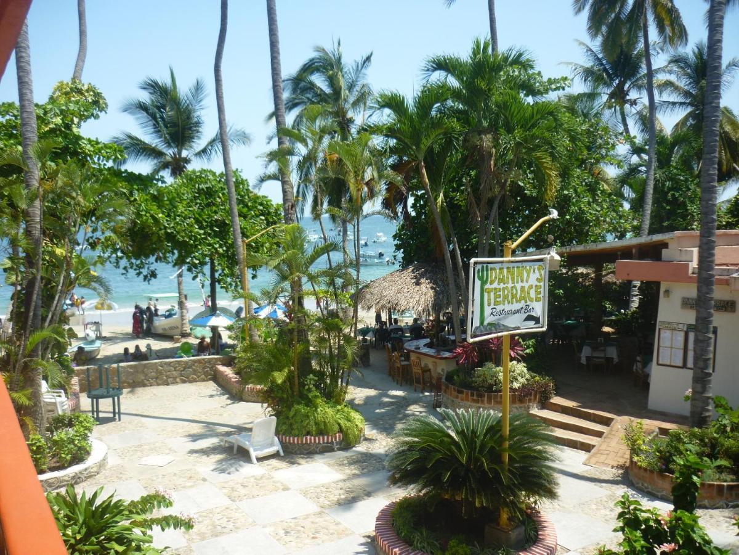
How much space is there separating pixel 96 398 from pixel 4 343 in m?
3.80

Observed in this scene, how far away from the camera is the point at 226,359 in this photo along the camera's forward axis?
17.6 m

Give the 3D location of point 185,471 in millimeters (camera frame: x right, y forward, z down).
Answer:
(-3073, 10344, 3227)

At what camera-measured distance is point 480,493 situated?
6.78 meters

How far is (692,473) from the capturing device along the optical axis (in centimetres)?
536

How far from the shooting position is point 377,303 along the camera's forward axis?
1750 centimetres

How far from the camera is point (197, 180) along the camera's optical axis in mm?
20438

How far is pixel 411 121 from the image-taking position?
13.5 meters

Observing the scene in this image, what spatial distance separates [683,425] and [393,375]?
763 cm

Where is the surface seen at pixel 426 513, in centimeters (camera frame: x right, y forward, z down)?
(71, 770, 293)

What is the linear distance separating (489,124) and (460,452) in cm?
928

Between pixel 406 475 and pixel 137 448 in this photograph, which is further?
pixel 137 448

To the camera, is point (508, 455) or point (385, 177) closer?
point (508, 455)

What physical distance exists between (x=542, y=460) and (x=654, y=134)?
726 inches

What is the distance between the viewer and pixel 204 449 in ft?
37.8

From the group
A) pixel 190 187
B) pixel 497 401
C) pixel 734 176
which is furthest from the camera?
pixel 734 176

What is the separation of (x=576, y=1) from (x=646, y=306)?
40.8 ft

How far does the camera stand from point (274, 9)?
46.3 ft

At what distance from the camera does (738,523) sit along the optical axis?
15.6 ft

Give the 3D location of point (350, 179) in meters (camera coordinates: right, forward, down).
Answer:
(-0.38, 12.58, -1.99)

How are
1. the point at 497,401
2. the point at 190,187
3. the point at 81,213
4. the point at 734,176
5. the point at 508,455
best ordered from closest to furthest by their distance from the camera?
the point at 508,455 → the point at 81,213 → the point at 497,401 → the point at 190,187 → the point at 734,176

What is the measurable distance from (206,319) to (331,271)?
8863mm

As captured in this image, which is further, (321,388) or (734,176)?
(734,176)
